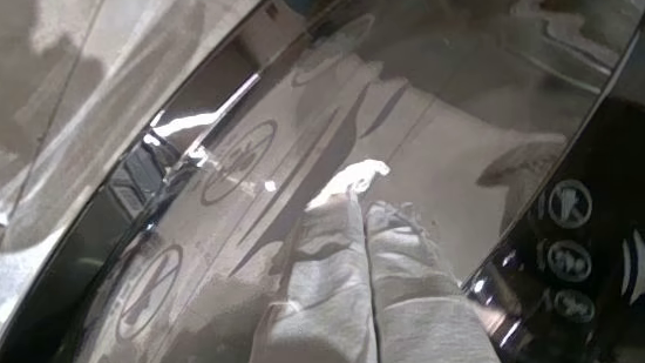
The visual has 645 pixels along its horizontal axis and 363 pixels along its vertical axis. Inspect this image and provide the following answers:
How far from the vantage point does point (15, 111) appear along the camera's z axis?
2.854 ft

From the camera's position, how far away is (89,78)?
2.972 feet

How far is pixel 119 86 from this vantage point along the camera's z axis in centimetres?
92.2

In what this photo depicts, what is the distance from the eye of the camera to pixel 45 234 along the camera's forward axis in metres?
0.888

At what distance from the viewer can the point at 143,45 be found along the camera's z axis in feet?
3.062

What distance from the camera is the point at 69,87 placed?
896 millimetres
